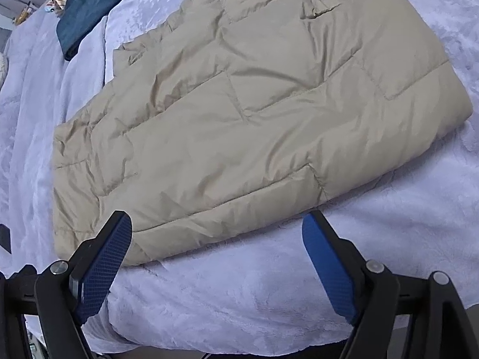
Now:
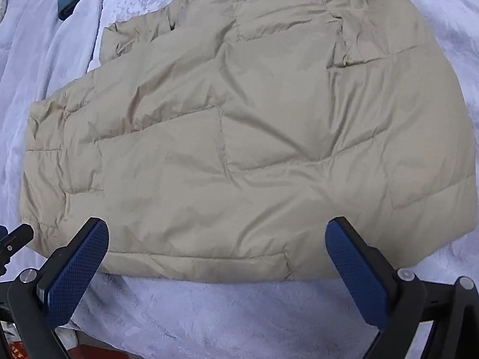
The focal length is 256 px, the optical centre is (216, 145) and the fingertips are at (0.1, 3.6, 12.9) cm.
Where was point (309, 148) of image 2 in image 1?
[304, 79]
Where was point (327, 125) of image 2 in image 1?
[313, 58]
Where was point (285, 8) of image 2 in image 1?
out of view
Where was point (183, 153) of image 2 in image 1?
[204, 113]
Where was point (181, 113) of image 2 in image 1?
[196, 84]
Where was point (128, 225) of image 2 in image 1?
[165, 190]
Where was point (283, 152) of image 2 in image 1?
[285, 87]
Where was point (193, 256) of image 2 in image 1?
[229, 199]
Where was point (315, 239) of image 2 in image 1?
[331, 144]
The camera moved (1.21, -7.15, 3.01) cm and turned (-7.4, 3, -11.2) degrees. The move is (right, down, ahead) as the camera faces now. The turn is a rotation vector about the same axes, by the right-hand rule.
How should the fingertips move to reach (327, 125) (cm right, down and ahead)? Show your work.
Match in image 1: (313, 58)
Lens distortion: too large to triangulate
Depth ≈ 16.7 cm
Right of the camera ≈ 7.8 cm
Down from the camera ≈ -1.4 cm
From the fingertips = (right, down, depth) - fingertips = (7.8, -1.4, 16.7) - (0.1, 3.6, 12.9) = (7.7, -5.0, 3.8) cm
Between the fingers? no
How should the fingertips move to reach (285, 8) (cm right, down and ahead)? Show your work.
Match in image 1: out of view, so can't triangulate
Depth ≈ 19.8 cm
Right of the camera ≈ 6.2 cm
Down from the camera ≈ -12.2 cm
From the fingertips = (right, down, depth) - fingertips = (6.2, -12.2, 19.8) - (0.1, 3.6, 12.9) = (6.1, -15.8, 6.9) cm
Between the fingers? no
